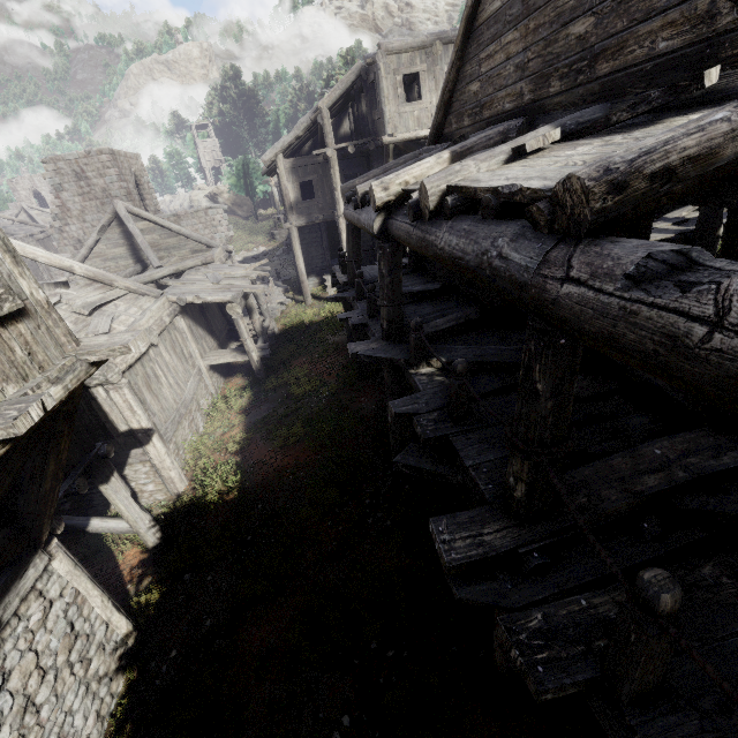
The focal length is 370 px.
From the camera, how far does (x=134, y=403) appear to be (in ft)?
32.1

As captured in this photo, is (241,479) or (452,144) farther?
(241,479)

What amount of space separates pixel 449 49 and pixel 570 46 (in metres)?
12.5

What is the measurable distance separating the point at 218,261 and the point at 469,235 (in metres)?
19.6

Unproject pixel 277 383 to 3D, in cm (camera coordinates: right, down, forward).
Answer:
(-357, 56, 1435)

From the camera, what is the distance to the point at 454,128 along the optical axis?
834 cm

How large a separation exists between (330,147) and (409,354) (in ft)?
48.0

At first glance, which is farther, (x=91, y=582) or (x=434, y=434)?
(x=91, y=582)

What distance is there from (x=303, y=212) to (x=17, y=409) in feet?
62.9

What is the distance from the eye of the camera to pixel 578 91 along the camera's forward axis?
15.5ft

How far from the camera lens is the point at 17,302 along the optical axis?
143 inches

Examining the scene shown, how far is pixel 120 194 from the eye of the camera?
25625 mm

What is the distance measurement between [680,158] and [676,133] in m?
0.19

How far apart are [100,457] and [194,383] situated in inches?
248

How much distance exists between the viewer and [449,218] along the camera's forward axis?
398cm

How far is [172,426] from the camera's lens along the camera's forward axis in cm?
1161

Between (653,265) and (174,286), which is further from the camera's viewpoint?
(174,286)

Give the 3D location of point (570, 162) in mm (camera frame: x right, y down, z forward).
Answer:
(1713, -1762, 3141)

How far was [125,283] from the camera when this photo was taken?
12703mm

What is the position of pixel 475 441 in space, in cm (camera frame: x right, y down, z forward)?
(124, 83, 427)

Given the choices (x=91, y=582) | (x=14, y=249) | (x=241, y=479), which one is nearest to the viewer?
(x=14, y=249)

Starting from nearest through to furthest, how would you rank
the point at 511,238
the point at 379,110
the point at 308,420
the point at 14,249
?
the point at 511,238 → the point at 14,249 → the point at 308,420 → the point at 379,110

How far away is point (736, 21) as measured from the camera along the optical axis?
301cm
